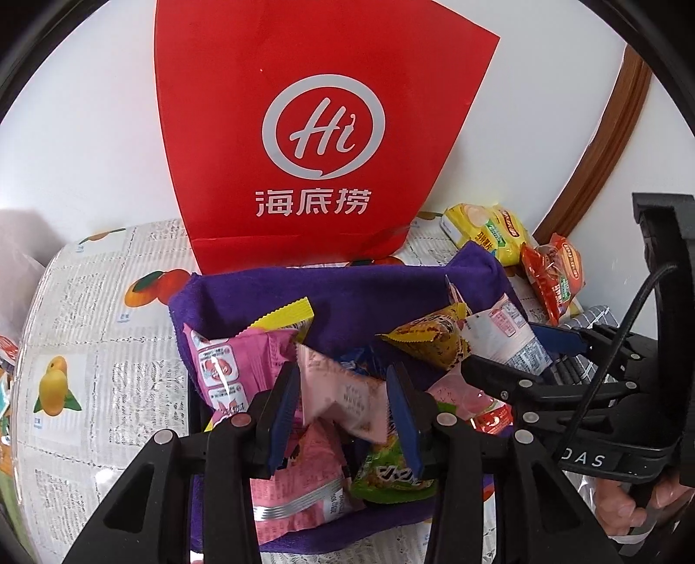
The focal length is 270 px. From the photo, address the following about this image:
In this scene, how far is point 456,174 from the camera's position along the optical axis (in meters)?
0.35

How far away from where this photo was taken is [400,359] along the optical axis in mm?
230

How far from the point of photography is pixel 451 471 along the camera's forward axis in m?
0.05

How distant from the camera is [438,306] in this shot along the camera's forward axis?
26.6 centimetres

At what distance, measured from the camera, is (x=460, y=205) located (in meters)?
0.34

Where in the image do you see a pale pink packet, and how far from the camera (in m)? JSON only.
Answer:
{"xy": [348, 399], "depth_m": 0.161}

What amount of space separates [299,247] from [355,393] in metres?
0.15

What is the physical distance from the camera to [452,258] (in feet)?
1.01

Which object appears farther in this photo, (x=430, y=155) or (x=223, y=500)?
(x=430, y=155)

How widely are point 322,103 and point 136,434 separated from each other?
277mm

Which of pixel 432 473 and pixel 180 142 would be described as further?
pixel 180 142

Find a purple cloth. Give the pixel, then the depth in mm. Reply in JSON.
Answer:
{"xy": [348, 295], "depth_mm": 249}

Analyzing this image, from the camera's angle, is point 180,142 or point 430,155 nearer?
point 180,142

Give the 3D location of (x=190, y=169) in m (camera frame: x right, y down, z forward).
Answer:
(-0.109, -0.094, 0.150)

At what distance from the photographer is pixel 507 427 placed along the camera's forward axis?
0.19m

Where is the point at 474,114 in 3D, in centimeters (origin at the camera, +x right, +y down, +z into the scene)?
(18.1, -25.8, 26.7)

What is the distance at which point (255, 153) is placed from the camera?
0.509 feet

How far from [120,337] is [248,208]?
17.6 cm

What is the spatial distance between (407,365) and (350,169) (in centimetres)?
17.0
